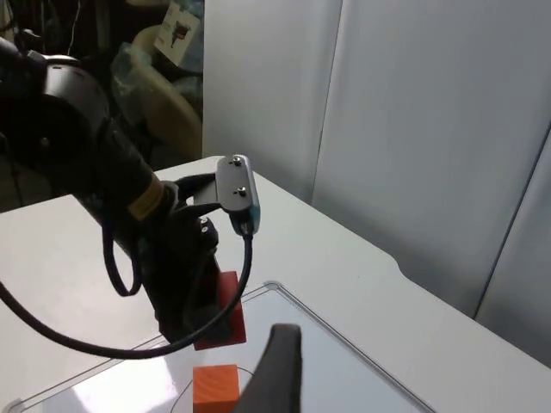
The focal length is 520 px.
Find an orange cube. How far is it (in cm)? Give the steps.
Pixel: (215, 382)
Endpoints: (193, 388), (238, 388)
Span in pixels = 238 - 193 = 45 px
Actual span ≈ 3.8 cm
Depth = focal length × actual span / span in pixels = 520 × 3.8 / 45 = 43.9 cm
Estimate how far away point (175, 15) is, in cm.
198.8
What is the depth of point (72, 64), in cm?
33.2
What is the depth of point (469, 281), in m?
0.855
